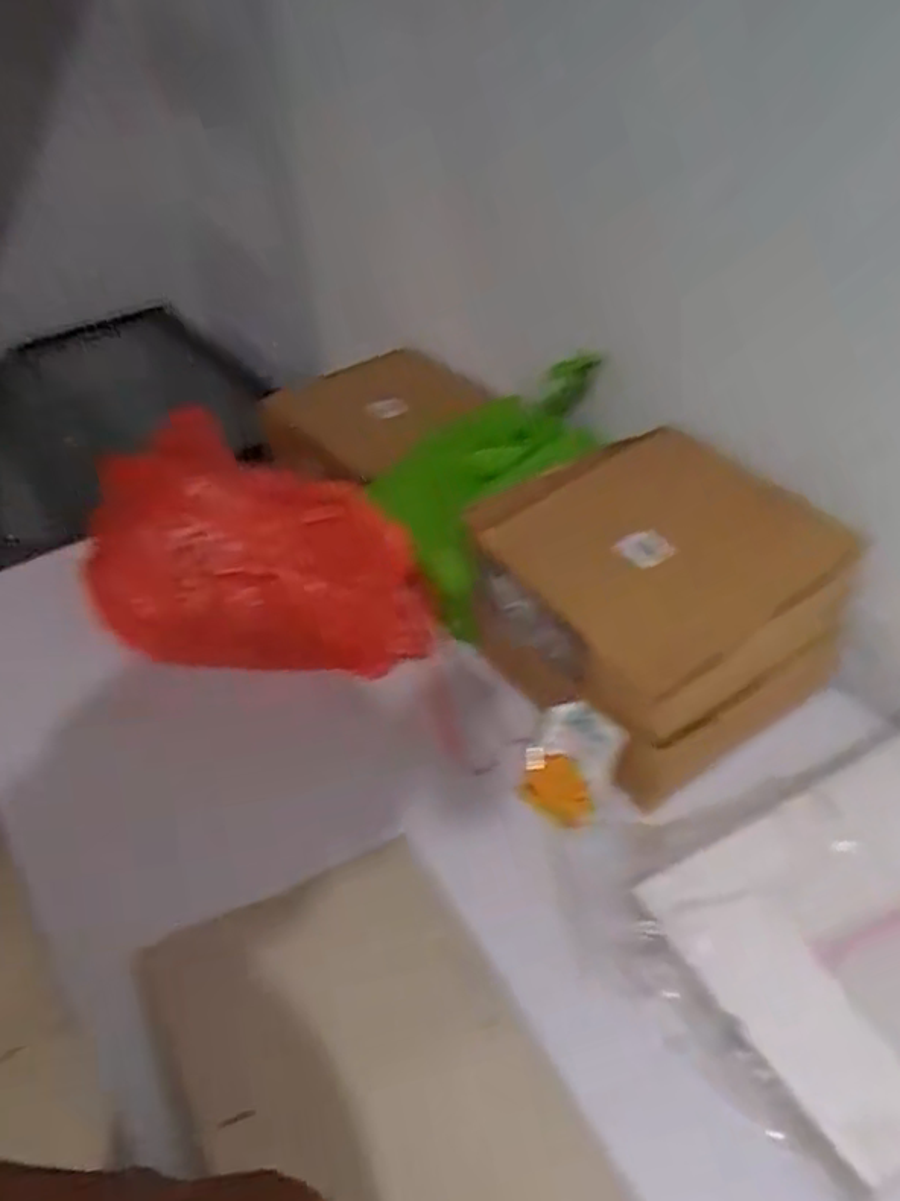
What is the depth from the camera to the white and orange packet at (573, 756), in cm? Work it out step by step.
Edges: (598, 711), (545, 818)
Real size across the line of sight ~ 11.3 cm
Apparent size = sqrt((598 - 545)**2 + (818 - 711)**2) = 119 px
Focal length ~ 850 px
Distance = focal length * real size / apparent size = 850 * 11.3 / 119 = 80.7 cm
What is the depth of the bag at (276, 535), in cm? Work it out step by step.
Edges: (83, 574), (420, 574)
Real size across the line of sight ~ 36.9 cm
Apparent size = 420 - 83 = 337 px
Distance = focal length * real size / apparent size = 850 * 36.9 / 337 = 93.1 cm
